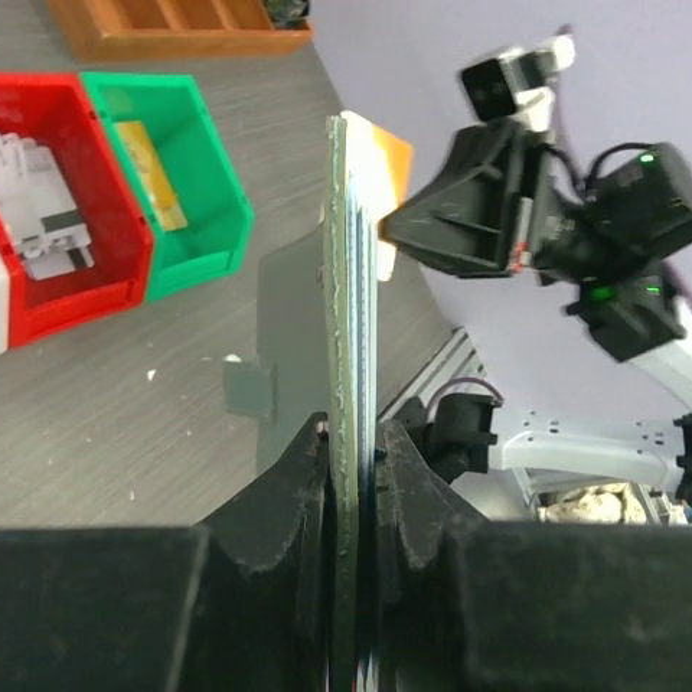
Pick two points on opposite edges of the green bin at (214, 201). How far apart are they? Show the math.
True size ≈ 18.2 cm
Edge pixels: (146, 75), (206, 280)
Size in pixels = √((206 - 146)² + (280 - 75)²) = 214 px
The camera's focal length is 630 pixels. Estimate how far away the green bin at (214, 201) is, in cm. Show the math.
Distance from the camera = focal length · true size / size in pixels = 630 · 18.2 / 214 = 53.6 cm
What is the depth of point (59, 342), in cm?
49.3
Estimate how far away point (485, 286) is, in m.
0.964
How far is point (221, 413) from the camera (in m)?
0.600
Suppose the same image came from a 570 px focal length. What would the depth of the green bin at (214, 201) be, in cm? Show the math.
Distance from the camera = focal length · true size / size in pixels = 570 · 18.2 / 214 = 48.5 cm
